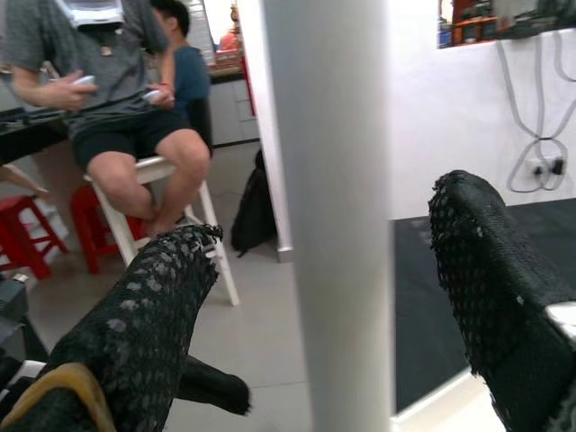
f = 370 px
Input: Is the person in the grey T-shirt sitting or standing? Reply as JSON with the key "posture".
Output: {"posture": "sitting"}
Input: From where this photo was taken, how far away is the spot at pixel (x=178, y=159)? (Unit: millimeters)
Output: It's 1033 mm away.
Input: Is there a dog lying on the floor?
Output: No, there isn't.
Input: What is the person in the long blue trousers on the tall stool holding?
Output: The person on the tall stool is wearing dark shorts, not long blue trousers, and is holding a white controller-like object in each hand.
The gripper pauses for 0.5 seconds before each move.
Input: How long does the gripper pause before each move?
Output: 0.5 seconds
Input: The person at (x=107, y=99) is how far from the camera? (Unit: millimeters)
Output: Roughly 1032 mm from the viewpoint.
